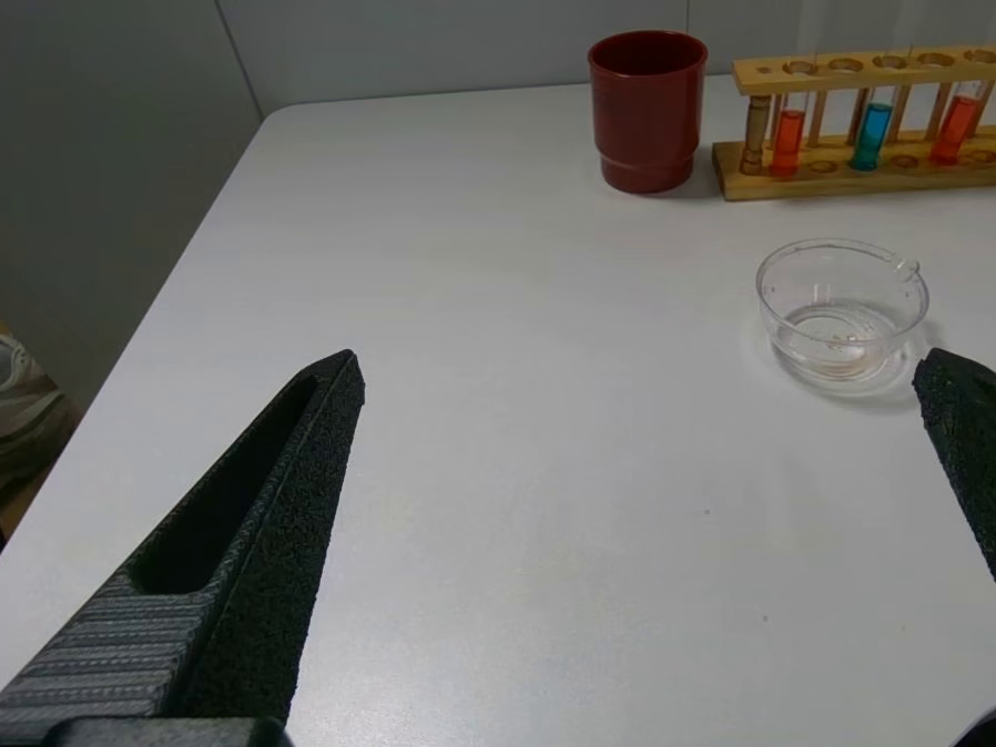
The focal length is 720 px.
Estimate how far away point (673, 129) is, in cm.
48.7
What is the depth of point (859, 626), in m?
0.28
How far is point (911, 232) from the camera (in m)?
0.47
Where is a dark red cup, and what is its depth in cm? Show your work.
Position in the image: (651, 145)
Edges: (593, 111), (700, 111)
Size in the image = 700 - 593 = 107 px
True size ≈ 7.2 cm
Depth = focal length · true size / size in the image = 720 · 7.2 / 107 = 48.4 cm
